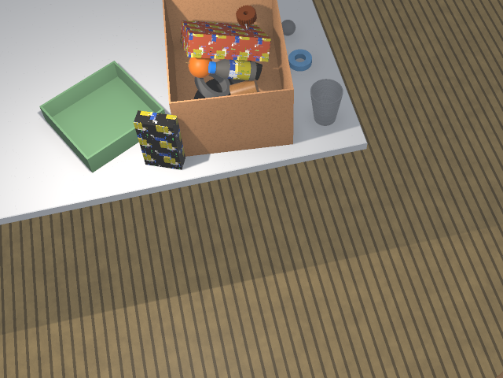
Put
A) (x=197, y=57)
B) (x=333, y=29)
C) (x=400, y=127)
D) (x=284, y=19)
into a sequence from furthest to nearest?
(x=333, y=29), (x=400, y=127), (x=284, y=19), (x=197, y=57)

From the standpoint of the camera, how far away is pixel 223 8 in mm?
2016

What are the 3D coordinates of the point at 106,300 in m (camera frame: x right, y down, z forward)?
(-0.481, 0.369, 2.400)

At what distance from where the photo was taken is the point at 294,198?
2587 mm

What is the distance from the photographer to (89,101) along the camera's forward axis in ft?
6.623

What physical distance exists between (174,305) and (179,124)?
2.632 ft

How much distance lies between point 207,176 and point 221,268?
0.646 m

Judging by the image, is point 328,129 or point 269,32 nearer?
point 328,129

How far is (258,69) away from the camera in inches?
78.72

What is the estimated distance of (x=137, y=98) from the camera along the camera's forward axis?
79.50 inches

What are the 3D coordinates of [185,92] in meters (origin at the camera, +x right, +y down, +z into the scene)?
(-0.186, -0.269, 2.023)

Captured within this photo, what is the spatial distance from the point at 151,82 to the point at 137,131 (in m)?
0.320

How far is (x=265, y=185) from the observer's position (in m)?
2.621

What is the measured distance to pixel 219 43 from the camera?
183.9cm

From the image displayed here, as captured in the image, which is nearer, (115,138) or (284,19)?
(115,138)

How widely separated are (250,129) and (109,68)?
47.1 centimetres

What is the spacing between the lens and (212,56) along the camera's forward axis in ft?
6.066
